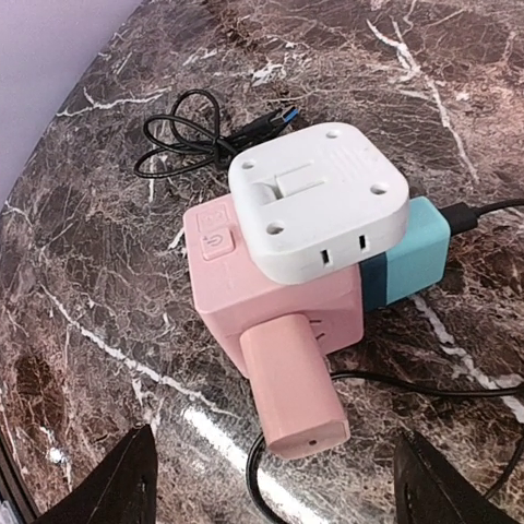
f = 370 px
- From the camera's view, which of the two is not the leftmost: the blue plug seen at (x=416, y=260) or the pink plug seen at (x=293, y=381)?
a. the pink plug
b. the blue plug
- b.
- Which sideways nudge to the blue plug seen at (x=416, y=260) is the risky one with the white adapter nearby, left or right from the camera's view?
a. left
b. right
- a.
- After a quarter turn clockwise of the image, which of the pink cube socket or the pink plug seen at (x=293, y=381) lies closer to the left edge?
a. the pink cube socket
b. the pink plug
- b.
